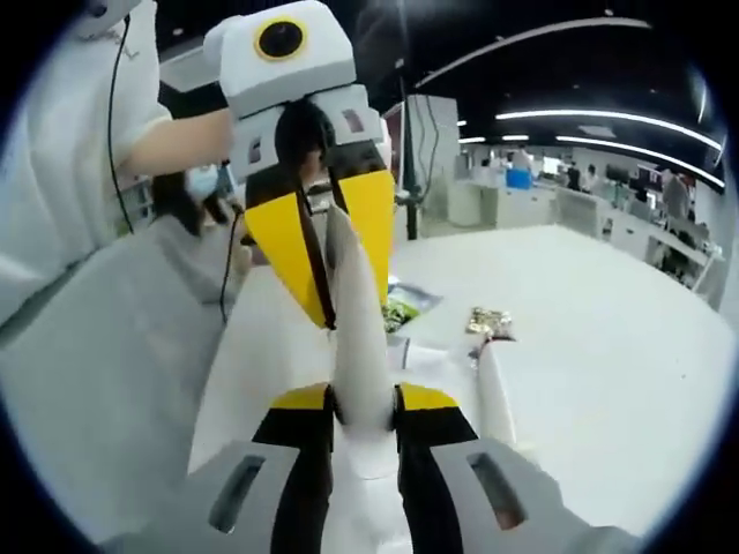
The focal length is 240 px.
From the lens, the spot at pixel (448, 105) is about 140.5 inches away.
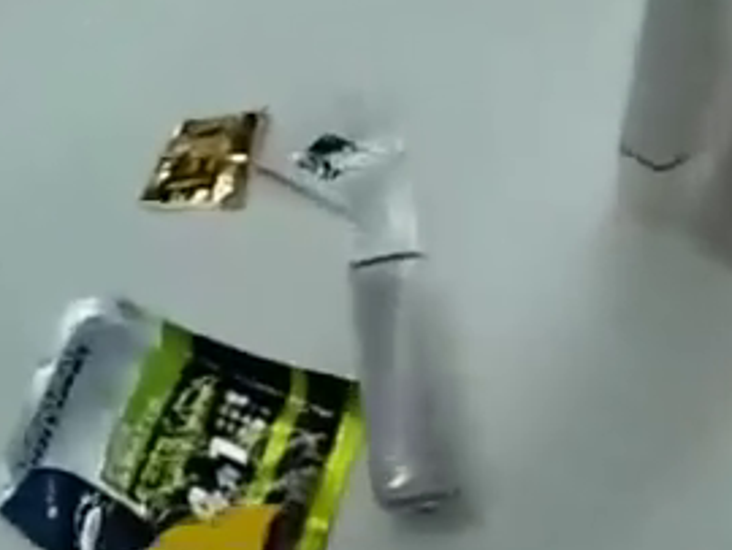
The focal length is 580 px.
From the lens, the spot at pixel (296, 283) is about 9.4 inches away.
